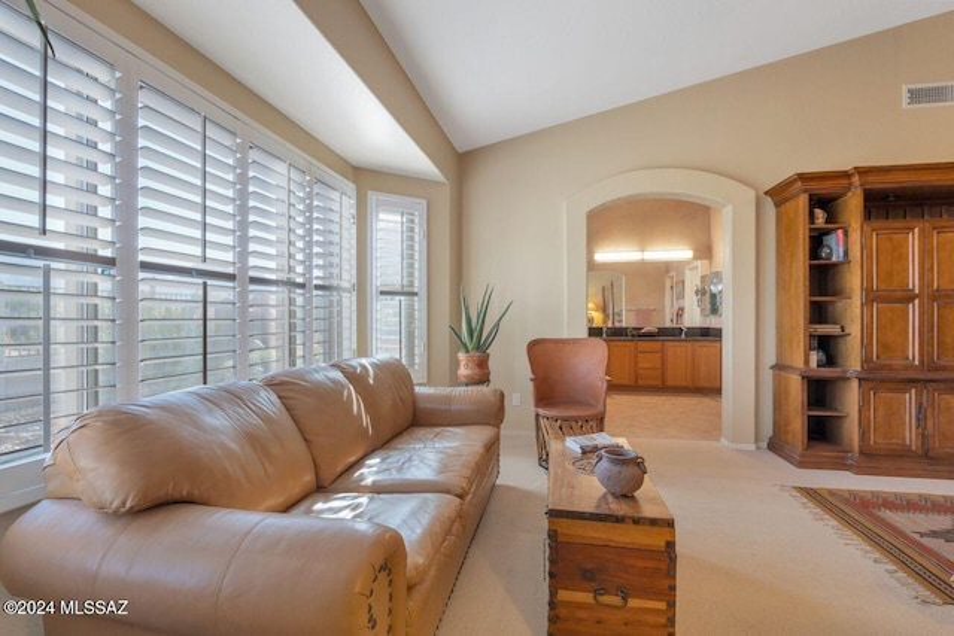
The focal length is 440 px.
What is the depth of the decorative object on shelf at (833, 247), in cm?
346.7
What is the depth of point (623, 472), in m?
1.63
